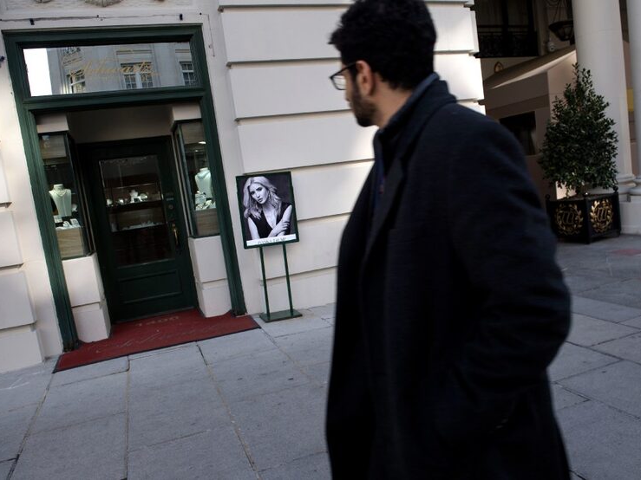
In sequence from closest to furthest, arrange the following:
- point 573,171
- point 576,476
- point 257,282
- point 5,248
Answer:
point 576,476
point 5,248
point 257,282
point 573,171

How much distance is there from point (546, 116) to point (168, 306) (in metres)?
9.28

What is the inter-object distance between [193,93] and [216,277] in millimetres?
2391

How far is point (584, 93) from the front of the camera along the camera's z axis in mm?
9575

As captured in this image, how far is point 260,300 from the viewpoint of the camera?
6.88 meters

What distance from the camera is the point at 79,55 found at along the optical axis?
6.21m

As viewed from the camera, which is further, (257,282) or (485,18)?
(485,18)

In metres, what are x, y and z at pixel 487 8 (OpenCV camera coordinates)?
(4.73, -6.56, 15.02)

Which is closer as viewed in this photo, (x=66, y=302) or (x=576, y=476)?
(x=576, y=476)

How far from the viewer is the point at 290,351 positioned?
5.35 metres

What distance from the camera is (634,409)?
11.3 feet

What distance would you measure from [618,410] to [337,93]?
484 cm

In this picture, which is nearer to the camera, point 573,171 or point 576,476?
point 576,476

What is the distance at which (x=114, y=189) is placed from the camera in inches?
298

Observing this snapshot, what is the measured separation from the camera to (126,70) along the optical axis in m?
6.36

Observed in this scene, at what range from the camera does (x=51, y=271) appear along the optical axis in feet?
19.8

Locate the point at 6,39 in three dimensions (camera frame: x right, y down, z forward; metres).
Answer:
(-3.47, -2.22, 5.80)

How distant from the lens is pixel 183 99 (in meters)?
6.59

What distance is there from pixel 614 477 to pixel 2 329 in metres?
5.80

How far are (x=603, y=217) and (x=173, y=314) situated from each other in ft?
24.9

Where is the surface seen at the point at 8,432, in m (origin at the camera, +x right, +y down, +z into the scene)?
(-2.46, 1.52, 4.14)

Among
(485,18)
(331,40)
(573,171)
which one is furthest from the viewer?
(485,18)

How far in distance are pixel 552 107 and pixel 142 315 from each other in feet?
31.6
